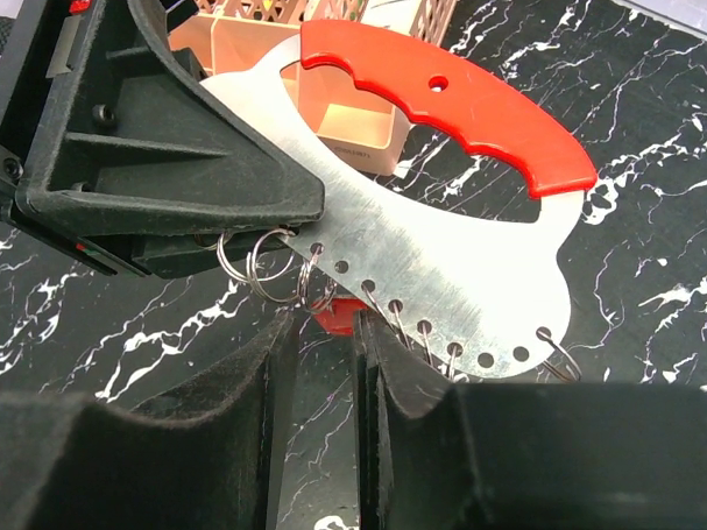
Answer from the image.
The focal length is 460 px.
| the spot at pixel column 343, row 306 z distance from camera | 0.16 meters |
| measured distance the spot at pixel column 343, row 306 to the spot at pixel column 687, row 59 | 0.41 meters |
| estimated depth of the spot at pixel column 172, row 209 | 0.13 meters |
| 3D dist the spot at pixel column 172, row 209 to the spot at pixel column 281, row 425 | 0.07 meters |
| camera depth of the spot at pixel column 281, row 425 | 0.11 meters |
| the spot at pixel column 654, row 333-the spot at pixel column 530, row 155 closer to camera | The spot at pixel column 530, row 155 |
